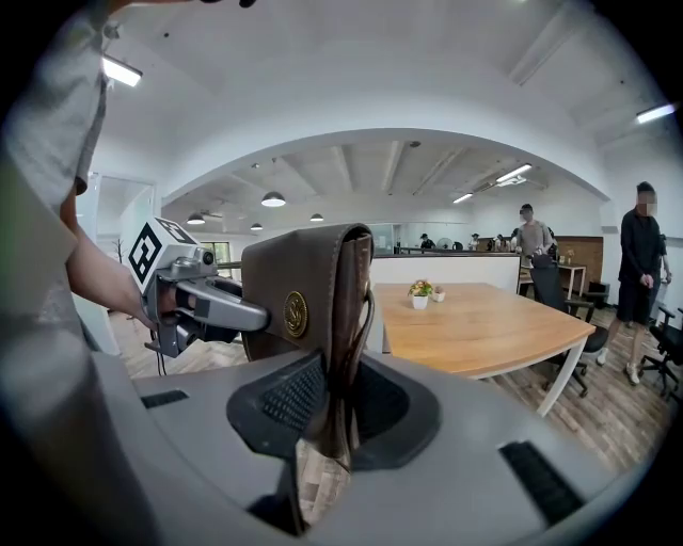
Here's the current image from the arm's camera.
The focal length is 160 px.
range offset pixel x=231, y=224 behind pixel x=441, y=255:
3.60 m
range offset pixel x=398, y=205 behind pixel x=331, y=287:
5.67 m
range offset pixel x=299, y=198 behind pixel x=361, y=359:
5.35 m
